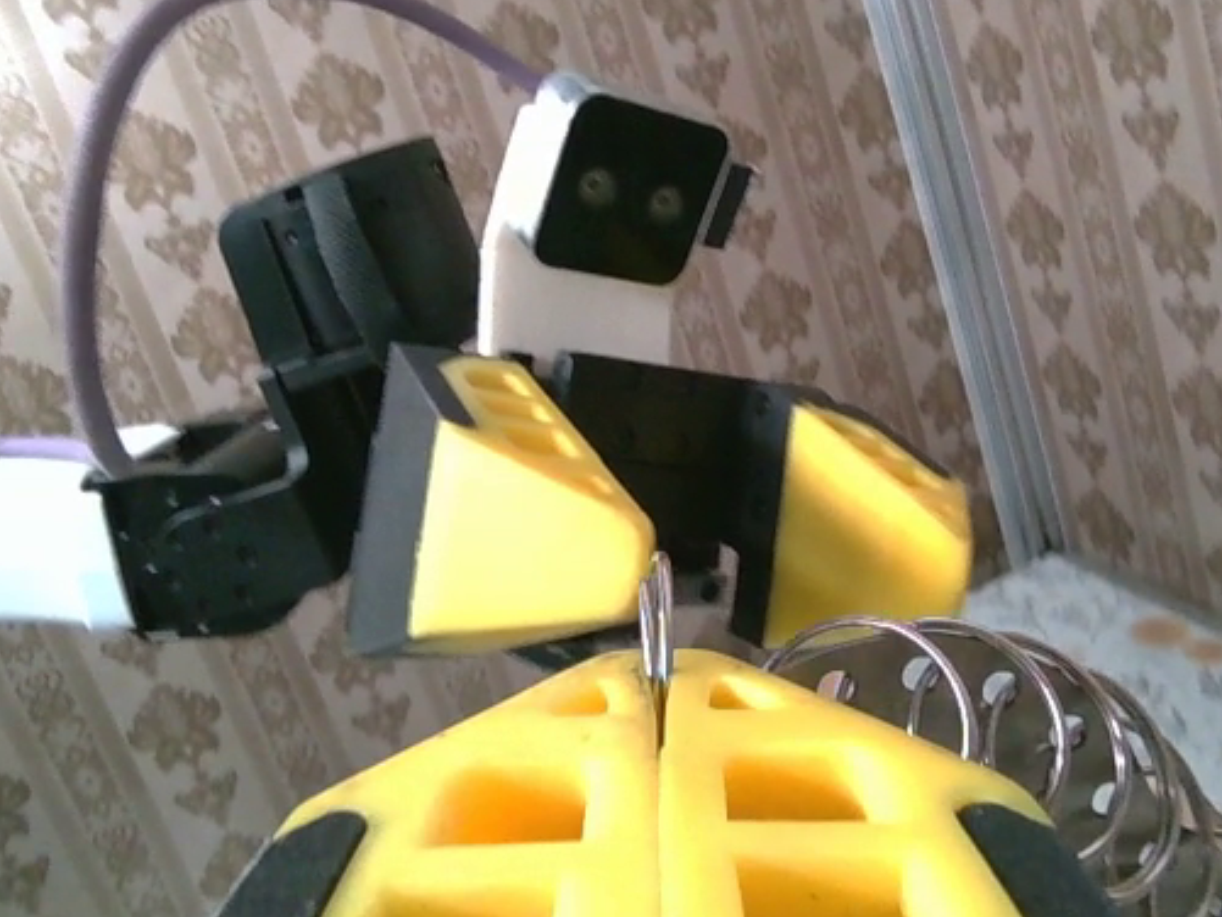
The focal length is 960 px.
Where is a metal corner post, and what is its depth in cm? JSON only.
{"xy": [1037, 496], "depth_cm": 88.8}
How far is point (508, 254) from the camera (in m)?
0.221
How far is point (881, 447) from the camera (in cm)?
21.6
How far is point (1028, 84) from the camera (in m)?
0.727
